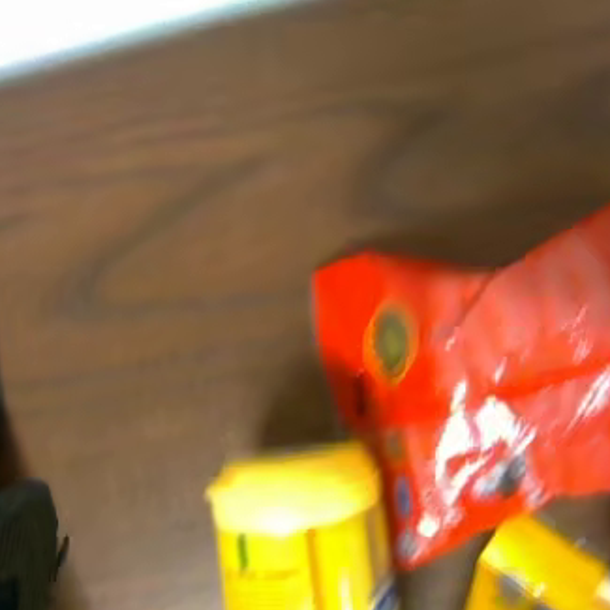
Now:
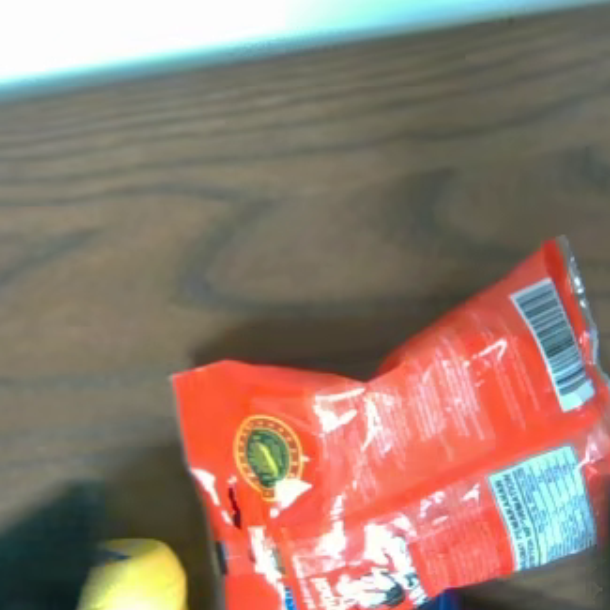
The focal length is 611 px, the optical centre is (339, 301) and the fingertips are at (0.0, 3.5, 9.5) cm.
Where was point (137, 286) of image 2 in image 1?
[315, 203]
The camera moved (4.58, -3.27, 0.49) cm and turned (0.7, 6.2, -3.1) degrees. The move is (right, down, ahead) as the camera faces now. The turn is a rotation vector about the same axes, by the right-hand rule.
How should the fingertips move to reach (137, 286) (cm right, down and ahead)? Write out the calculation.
Match in image 1: (315, 203)
Lens distortion: small
Corrected for the turn = (315, 203) rotated by (-0.7, -6.2, 3.1) degrees = (254, 207)
Shift in x = 254 - 137 = 117 px
Pixels from centre = 254 - 339 = -85 px
Depth = (focal length · move right - pixels from centre · move ahead) / shift = (611 · 4.58 - (-85) · 0.49) / 117 = (2798.38 - (-41.65)) / 117 = 2840.03 / 117 = 24.3 cm
Right of the camera = (x - centre x) · depth / focal length = (137 - 339) · 24.3 / 611 = -8.0 cm
Down from the camera = (y - centre y) · depth / focal length = (286 - 301) · 24.3 / 611 = -0.6 cm
From the fingertips = (right, down, depth) - fingertips = (-8.0, -0.6, 24.3) - (0.0, 3.5, 9.5) = (-8.0, -4.1, 14.8) cm
Would closing now pinch that exact spot? no
